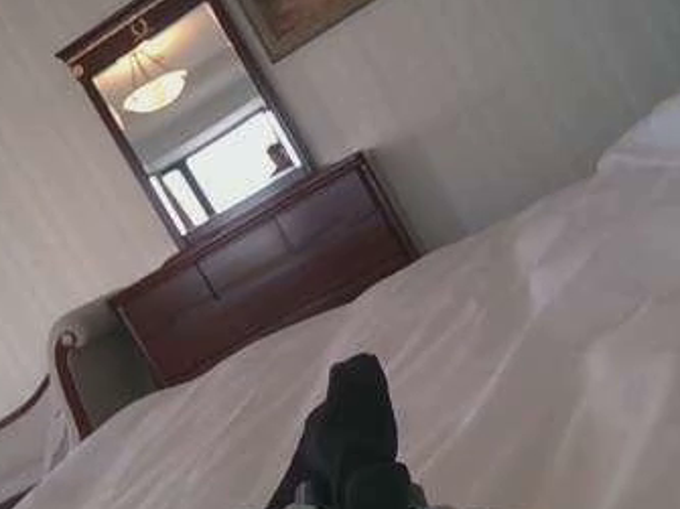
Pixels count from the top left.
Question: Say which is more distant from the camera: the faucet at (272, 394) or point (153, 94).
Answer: Not in frame

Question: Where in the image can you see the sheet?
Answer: (652, 372)

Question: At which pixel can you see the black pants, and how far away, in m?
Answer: Can't see any black pants

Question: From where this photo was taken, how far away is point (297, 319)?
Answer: 3.04 m

